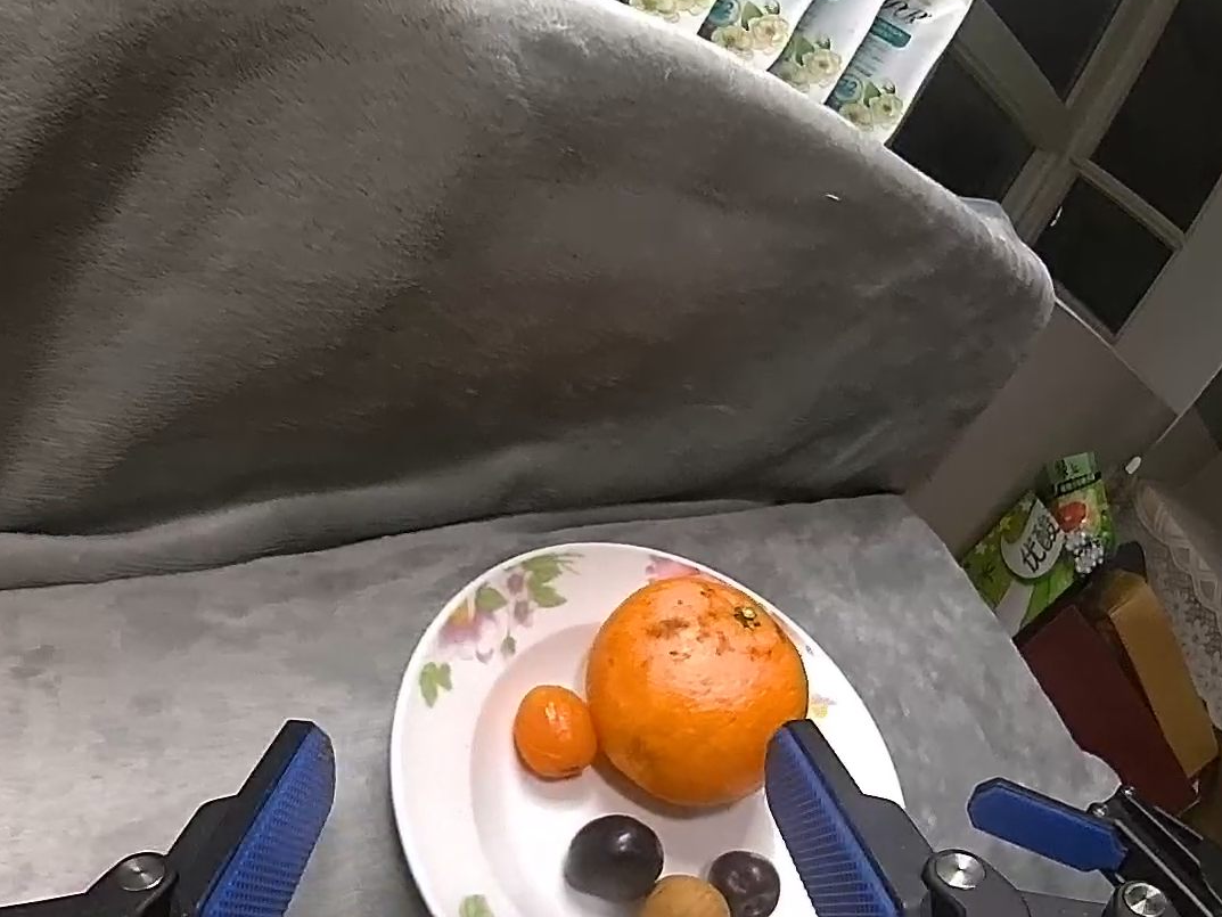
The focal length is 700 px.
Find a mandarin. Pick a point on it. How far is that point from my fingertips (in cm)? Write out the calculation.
Where the fingertips would meet: at (548, 725), depth ≈ 13.1 cm
Mandarin: at (692, 673), depth ≈ 19.1 cm
Forward = object depth − fingertip depth = 19.1 − 13.1 = 6.0 cm
Right of the fingertips ≈ 4.0 cm
Down from the fingertips ≈ 0.2 cm
Straight-line distance = √(forward² + right² + down²) = √(6.0² + 4.0² + 0.2²) = 7.2 cm
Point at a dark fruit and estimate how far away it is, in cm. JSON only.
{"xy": [617, 859], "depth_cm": 17.8}
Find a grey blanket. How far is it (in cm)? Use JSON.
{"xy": [130, 201], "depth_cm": 13.3}
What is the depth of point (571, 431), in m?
0.277
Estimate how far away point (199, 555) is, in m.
0.218
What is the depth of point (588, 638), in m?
0.241
